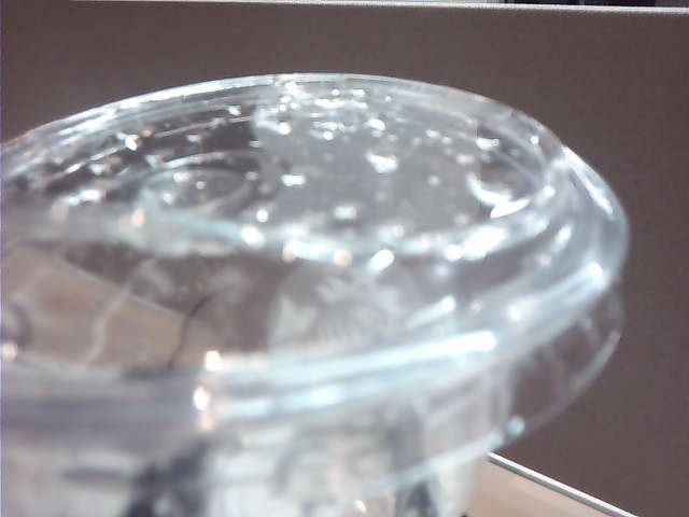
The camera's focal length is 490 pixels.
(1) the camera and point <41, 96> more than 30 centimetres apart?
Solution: yep
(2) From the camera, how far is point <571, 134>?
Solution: I'd say 25.9 centimetres.
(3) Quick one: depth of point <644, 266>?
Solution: Around 26.8 centimetres.
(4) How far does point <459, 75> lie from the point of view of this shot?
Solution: Maybe 27.8 centimetres.
